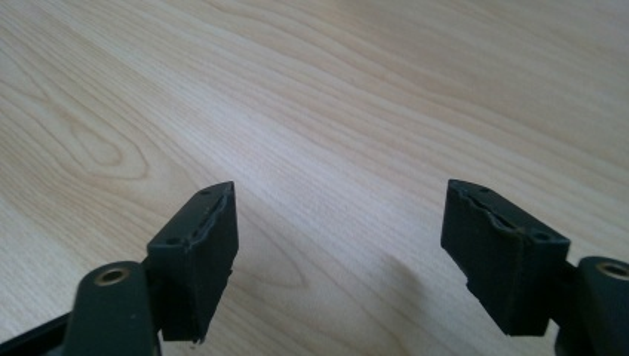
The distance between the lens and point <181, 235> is 6.6 cm.
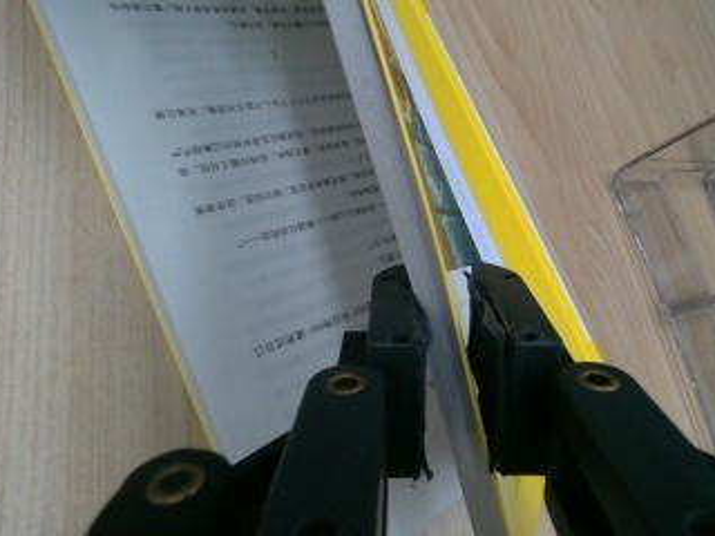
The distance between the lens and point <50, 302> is 13.5 cm.
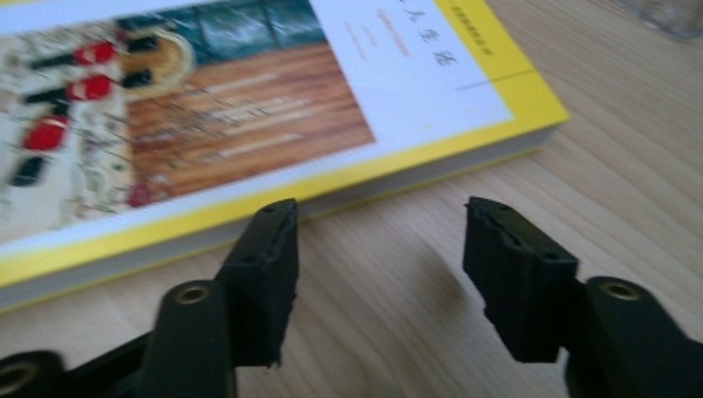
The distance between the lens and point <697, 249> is 12.1 cm.
